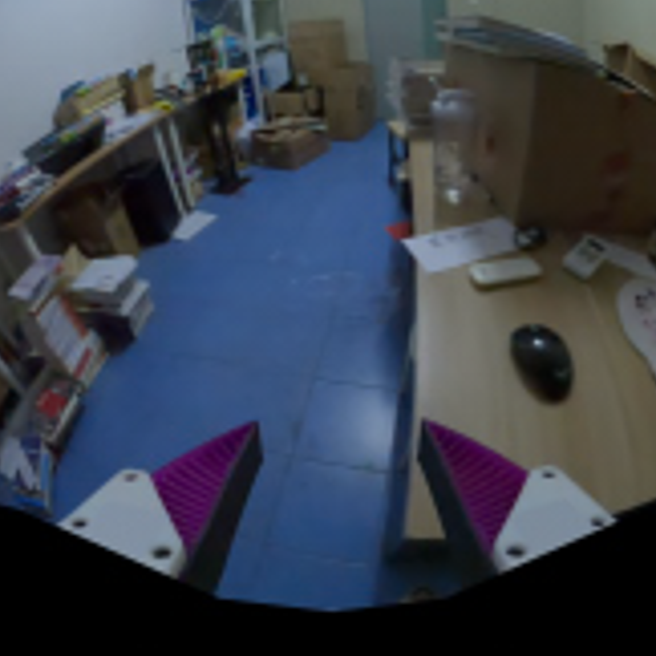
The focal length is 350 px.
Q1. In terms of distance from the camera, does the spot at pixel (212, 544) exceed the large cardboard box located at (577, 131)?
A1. No.

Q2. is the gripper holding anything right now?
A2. No, there's nothing between its fingers.

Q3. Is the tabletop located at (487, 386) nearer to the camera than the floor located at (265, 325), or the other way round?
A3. The tabletop.

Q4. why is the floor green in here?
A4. It's blue, not green.

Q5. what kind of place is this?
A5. It's a cluttered office or workroom with desks along the sides and boxes at the back.

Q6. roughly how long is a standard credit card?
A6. About 8.6 cm

